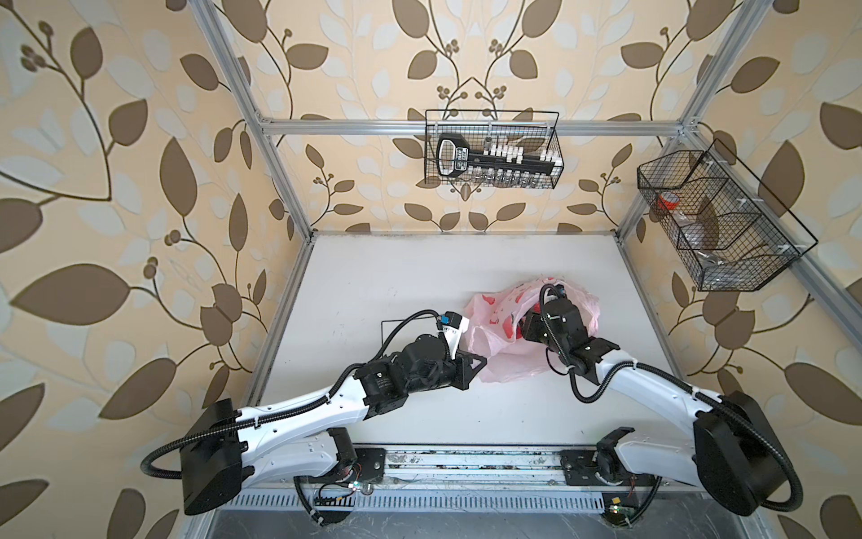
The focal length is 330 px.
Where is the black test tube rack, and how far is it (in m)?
(496, 164), 0.866 m
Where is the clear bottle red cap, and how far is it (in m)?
(703, 240), 0.813 m
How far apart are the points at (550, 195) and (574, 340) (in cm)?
62.7
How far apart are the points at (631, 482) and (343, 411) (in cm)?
65.9
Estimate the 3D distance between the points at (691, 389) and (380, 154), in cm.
93.7
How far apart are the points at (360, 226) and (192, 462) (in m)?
0.910
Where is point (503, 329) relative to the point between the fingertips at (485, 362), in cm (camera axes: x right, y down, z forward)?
5.9, -5.3, 10.9
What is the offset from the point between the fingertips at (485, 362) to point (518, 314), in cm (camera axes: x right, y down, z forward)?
8.7, -9.7, 6.3
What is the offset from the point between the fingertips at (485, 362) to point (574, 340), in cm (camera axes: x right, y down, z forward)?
17.2, -6.1, -6.2
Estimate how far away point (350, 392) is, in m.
0.528
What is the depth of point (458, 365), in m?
0.642
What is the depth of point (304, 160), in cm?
104.1
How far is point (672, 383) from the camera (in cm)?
50.2
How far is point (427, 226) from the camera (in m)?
1.249
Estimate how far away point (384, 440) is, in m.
0.790
